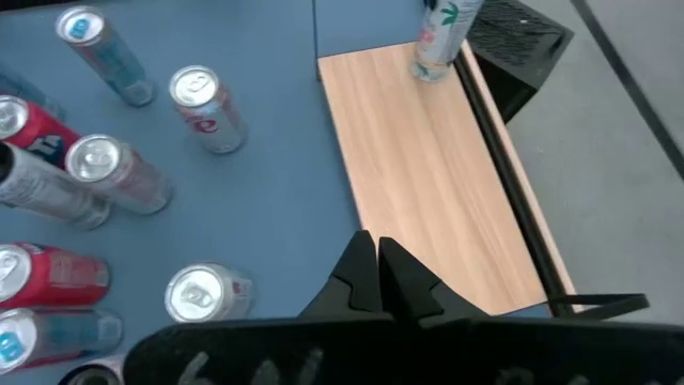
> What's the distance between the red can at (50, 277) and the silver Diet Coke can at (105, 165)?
Approximately 12.0 centimetres.
